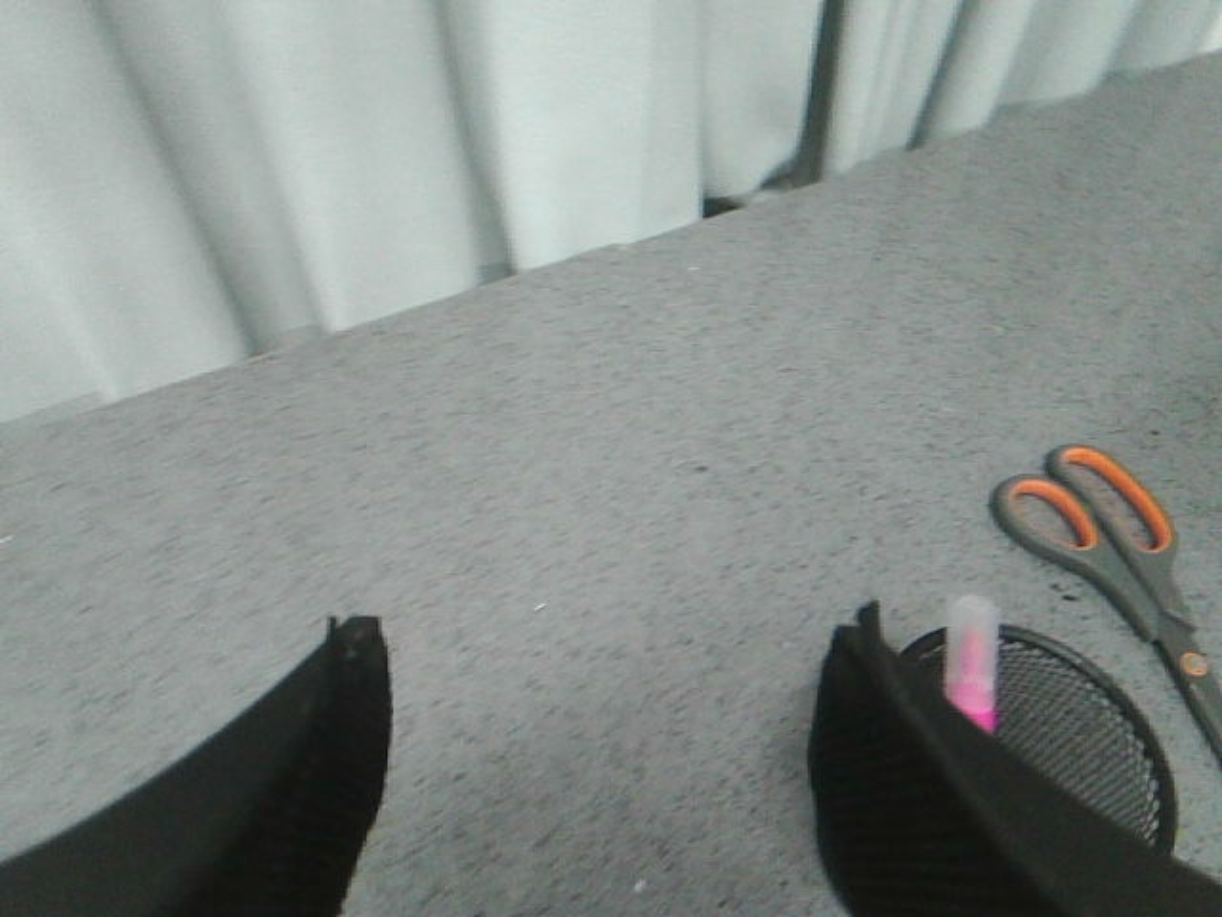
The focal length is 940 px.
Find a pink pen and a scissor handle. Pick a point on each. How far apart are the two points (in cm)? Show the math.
Pink pen: at (969, 677), depth: about 29.8 cm
Scissor handle: at (1152, 558), depth: about 44.0 cm
Difference in the image plane: about 13.9 cm
Depth difference = 44.0 - 29.8 = 14.2 cm
Straight-line distance = sqrt(difference in the image plane^2 + depth difference^2) = sqrt(13.9^2 + 14.2^2) = 19.9 cm
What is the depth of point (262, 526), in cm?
42.7
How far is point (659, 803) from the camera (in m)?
0.362
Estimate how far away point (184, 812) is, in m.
0.071
